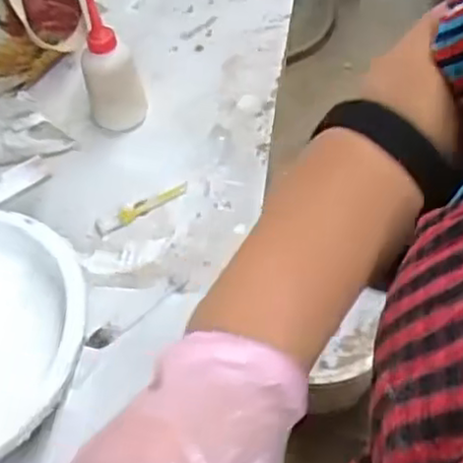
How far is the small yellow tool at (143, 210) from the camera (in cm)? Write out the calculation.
Edge pixels: (96, 232), (186, 183)
Physical span parallel to the image plane ≈ 10.5 cm
Span in the image = √((186 - 96)² + (232 - 183)²) = 102 px
Focal length ≈ 690 px
Depth = focal length × physical span / span in the image = 690 × 10.5 / 102 = 71.0 cm
